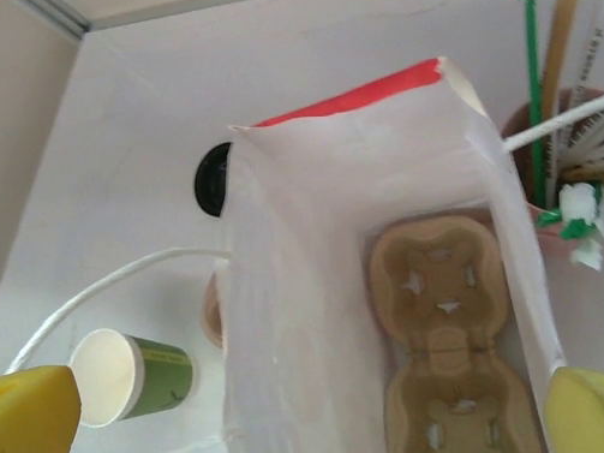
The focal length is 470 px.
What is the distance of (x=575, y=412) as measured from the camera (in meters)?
0.084

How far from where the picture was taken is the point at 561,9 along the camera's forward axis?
271 mm

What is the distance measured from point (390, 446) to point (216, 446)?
0.211 m

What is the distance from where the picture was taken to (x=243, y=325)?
0.225m

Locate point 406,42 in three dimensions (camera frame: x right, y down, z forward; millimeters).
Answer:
(116, -205, 521)

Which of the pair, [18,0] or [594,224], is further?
[18,0]

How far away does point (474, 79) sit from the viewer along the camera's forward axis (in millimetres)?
472

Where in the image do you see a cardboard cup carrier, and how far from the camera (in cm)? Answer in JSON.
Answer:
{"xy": [452, 355], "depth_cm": 37.5}

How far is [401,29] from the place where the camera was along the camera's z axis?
0.530 m

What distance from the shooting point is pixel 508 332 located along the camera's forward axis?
368 millimetres

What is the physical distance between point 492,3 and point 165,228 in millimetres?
459

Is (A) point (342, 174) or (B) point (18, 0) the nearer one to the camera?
(A) point (342, 174)

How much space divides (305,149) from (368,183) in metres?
0.074

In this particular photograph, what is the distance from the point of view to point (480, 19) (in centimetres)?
48.8

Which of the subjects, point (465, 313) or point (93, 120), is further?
point (93, 120)

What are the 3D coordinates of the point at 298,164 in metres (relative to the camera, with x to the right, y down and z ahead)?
(-0.002, -0.037, 0.278)

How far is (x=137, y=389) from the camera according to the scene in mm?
426

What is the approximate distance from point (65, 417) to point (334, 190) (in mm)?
252
